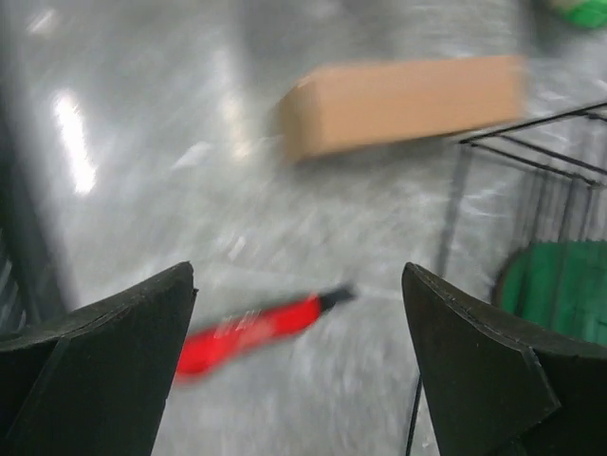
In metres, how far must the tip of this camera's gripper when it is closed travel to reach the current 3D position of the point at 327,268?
0.21

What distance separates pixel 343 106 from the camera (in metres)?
0.25

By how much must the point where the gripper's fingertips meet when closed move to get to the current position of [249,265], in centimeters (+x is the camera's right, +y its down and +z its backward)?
(-4.9, 1.7, -18.2)

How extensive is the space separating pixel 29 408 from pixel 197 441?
12.09 inches

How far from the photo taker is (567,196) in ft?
1.44

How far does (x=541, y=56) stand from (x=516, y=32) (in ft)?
0.14

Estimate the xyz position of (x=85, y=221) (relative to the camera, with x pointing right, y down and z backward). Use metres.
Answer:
(-0.178, -0.003, -0.292)

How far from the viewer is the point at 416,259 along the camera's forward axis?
38.3cm

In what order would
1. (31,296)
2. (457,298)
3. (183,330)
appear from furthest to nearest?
(31,296) > (183,330) > (457,298)

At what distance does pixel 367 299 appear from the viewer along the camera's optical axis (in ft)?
1.21

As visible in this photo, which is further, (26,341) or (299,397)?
(299,397)

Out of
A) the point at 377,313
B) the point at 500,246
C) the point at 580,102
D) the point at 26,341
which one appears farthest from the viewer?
the point at 580,102

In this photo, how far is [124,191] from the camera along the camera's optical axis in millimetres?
300

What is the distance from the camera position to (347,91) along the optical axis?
0.816ft

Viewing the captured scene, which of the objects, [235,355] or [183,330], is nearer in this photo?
[183,330]

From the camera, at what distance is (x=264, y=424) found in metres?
0.34

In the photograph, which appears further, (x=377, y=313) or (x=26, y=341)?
(x=377, y=313)

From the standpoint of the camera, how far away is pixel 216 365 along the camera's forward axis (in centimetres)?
32.6

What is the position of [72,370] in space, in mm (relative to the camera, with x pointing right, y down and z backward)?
(-48, 29, -74)

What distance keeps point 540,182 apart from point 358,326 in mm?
271

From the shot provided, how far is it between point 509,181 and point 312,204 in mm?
234

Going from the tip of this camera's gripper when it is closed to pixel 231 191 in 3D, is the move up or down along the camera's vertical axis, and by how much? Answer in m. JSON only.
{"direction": "up", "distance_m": 0.048}

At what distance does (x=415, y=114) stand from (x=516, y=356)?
23.0 centimetres

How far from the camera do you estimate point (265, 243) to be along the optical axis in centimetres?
33.5

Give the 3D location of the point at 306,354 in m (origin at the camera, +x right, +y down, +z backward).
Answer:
(-0.004, 0.121, -0.350)

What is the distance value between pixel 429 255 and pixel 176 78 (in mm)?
291

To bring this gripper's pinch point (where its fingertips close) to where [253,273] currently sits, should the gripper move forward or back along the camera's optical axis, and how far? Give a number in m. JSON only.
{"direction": "forward", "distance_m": 0.184}
